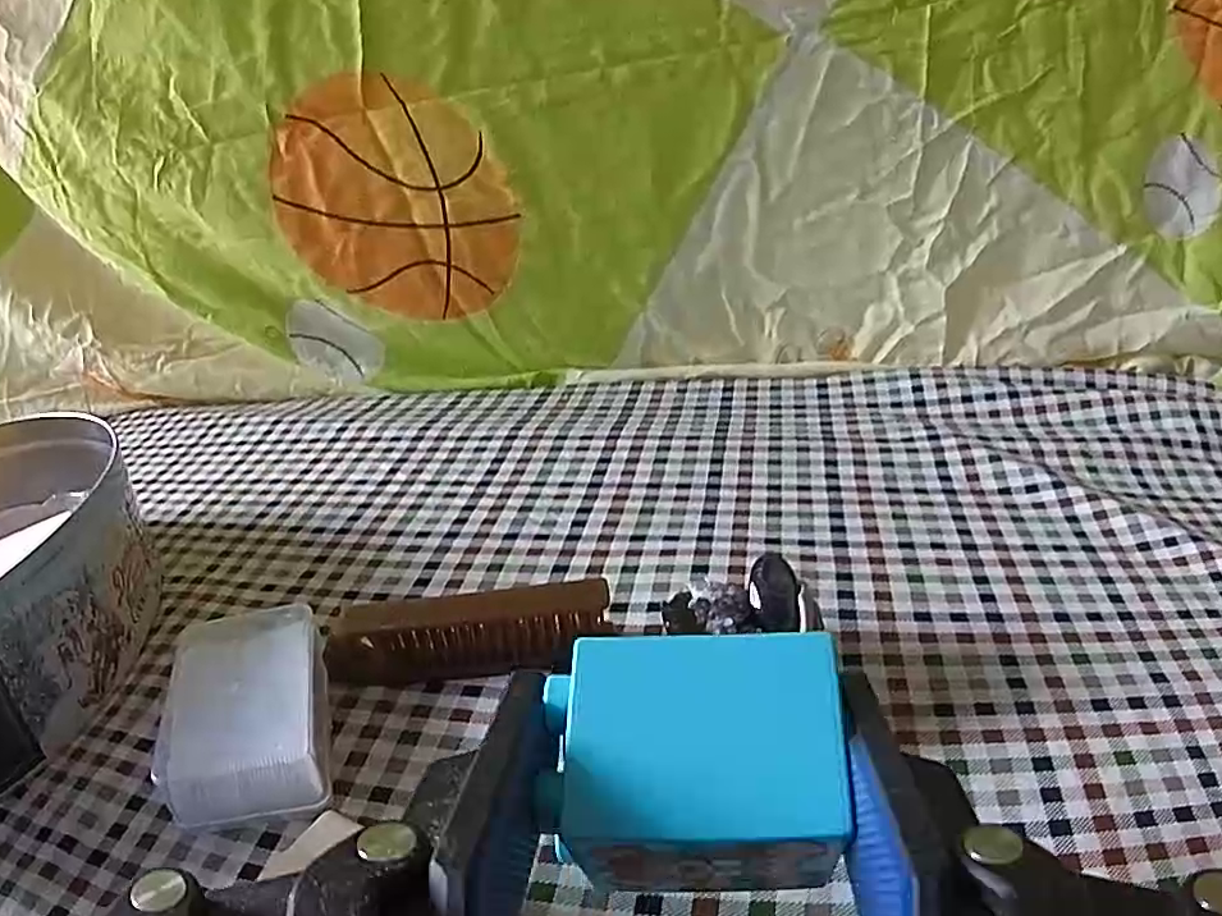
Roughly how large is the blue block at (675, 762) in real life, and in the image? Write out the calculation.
Actual size ≈ 3.7 cm
Endpoints: (561, 765), (845, 760)
Apparent size = √((845 - 561)² + (765 - 760)²) = 284 px
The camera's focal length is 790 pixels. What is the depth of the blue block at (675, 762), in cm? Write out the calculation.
Depth = focal length × actual size / apparent size = 790 × 3.7 / 284 = 10.3 cm
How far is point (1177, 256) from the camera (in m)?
0.416
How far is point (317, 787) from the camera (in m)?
0.190
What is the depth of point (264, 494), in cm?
37.7
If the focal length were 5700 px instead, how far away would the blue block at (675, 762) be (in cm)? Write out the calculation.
Depth = focal length × actual size / apparent size = 5700 × 3.7 / 284 = 74.3 cm
